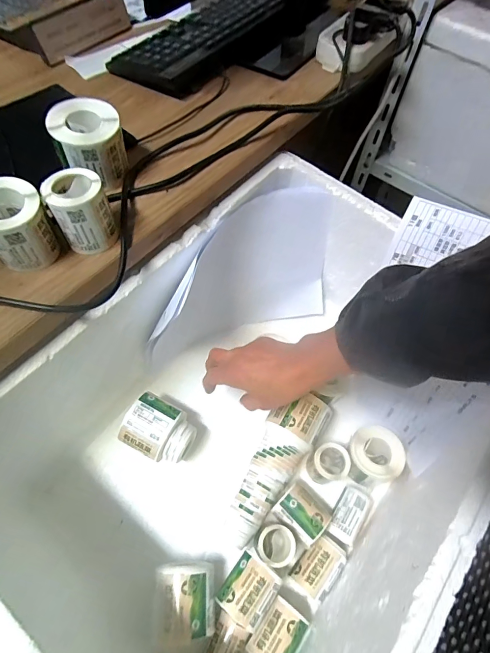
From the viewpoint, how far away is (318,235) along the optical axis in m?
0.542

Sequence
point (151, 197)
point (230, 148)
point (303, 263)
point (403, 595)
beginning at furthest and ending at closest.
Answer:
1. point (303, 263)
2. point (230, 148)
3. point (151, 197)
4. point (403, 595)

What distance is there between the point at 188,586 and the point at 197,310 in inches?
13.84

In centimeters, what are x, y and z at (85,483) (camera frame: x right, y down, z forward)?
(-21.3, 21.0, 50.1)

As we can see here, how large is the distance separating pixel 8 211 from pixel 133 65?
12.25 inches

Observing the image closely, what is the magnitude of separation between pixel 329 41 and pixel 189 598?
2.319 ft

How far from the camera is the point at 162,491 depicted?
1.631 feet

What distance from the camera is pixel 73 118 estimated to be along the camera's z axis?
1.194 feet

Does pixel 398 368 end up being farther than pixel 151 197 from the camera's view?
No

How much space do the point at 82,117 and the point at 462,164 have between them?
2.017 feet

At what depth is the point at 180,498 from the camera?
19.53 inches

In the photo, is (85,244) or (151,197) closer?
(85,244)

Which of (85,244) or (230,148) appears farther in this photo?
(230,148)

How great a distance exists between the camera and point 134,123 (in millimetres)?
485

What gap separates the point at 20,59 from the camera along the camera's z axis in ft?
1.764

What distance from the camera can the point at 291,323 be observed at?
63.5 centimetres

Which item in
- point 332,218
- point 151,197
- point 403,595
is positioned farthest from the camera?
point 332,218

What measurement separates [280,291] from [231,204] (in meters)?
0.184

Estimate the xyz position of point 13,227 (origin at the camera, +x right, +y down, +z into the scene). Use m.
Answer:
(-0.184, -0.079, 0.298)

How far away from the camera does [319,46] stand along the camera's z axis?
20.87 inches

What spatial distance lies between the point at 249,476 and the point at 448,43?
69.2 cm

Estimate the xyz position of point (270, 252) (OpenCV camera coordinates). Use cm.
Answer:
(3.8, -11.1, 56.0)

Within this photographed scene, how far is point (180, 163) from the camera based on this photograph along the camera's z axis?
42.5 centimetres
